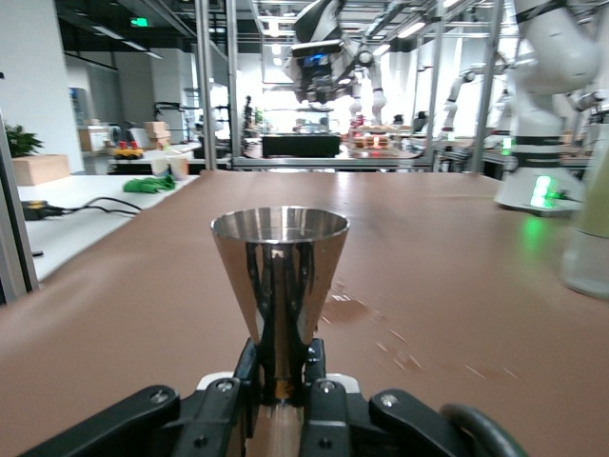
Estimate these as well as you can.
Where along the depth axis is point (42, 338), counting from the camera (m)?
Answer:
0.393 metres
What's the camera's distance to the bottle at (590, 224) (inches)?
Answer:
19.0 inches
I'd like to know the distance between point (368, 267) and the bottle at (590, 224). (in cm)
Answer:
30.4 centimetres
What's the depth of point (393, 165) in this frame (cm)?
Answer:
222.0 centimetres
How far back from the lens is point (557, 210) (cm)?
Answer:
91.5 centimetres
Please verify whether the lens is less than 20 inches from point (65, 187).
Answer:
no
